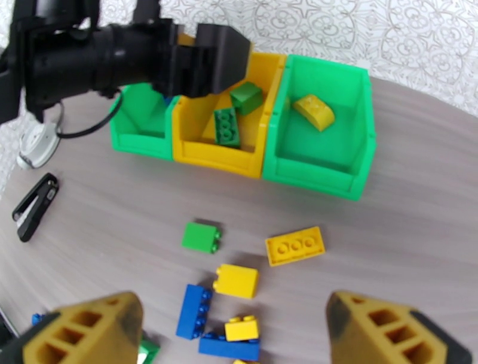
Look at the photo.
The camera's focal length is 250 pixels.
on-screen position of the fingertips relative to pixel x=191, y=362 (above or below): above
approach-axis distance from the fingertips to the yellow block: 116 millimetres
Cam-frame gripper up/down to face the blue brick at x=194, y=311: down
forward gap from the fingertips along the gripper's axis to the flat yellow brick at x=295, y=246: 154 millimetres
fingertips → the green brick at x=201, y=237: 207 millimetres
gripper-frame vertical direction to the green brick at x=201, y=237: down
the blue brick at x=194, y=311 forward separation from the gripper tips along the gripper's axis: 92 millimetres
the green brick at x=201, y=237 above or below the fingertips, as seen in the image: above
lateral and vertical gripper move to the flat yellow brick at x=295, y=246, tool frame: 65 millimetres right, 106 millimetres down
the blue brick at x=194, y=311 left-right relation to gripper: left
